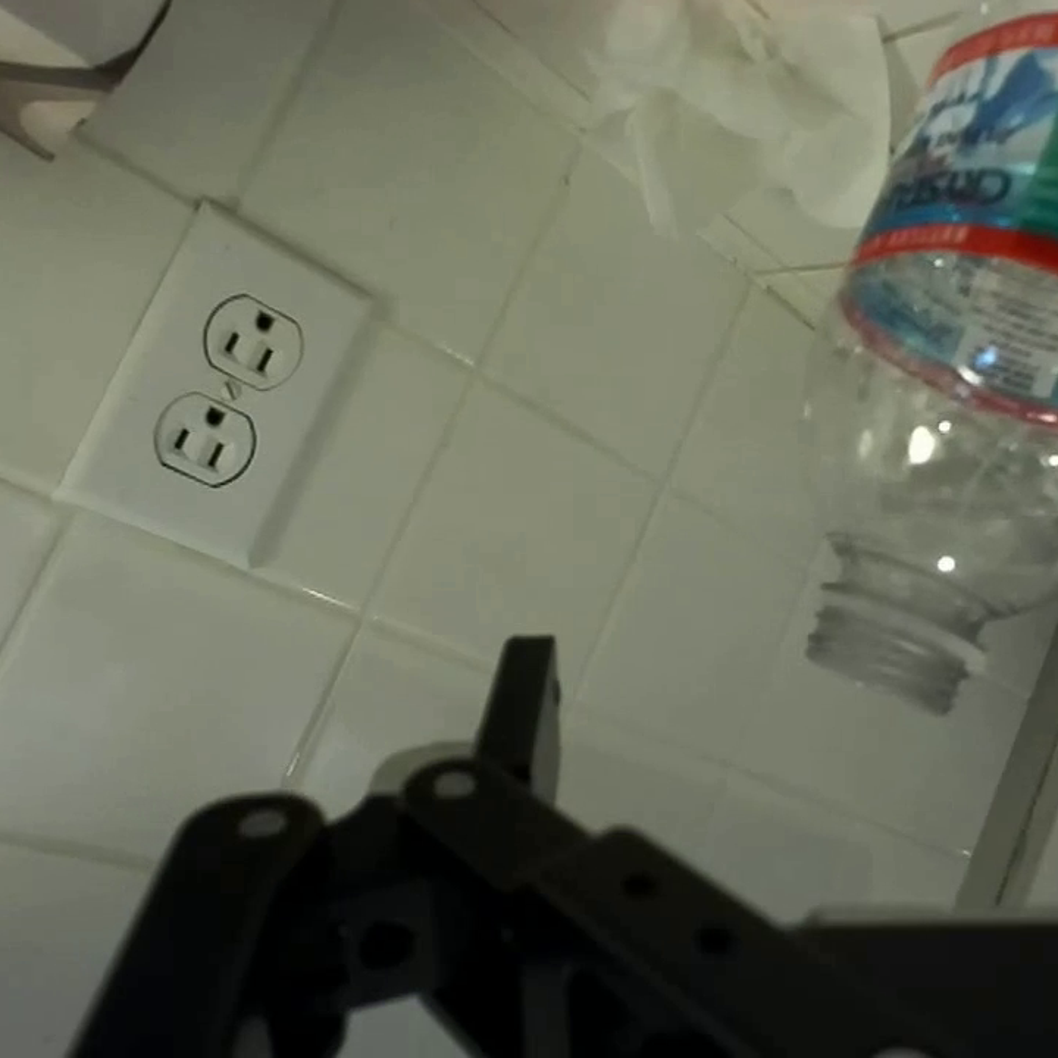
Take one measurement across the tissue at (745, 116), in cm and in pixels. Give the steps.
True span ≈ 10.1 cm
Opposite edges: (594, 116), (889, 116)
Span in pixels = 889 - 594 = 295 px
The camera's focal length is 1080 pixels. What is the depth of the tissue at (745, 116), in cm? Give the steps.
Distance from the camera = focal length × true span / span in pixels = 1080 × 10.1 / 295 = 37.0 cm
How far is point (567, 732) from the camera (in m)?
0.497
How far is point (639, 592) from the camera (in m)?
0.510
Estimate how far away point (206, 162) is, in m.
0.375
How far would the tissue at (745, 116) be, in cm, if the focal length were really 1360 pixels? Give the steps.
Distance from the camera = focal length × true span / span in pixels = 1360 × 10.1 / 295 = 46.6 cm
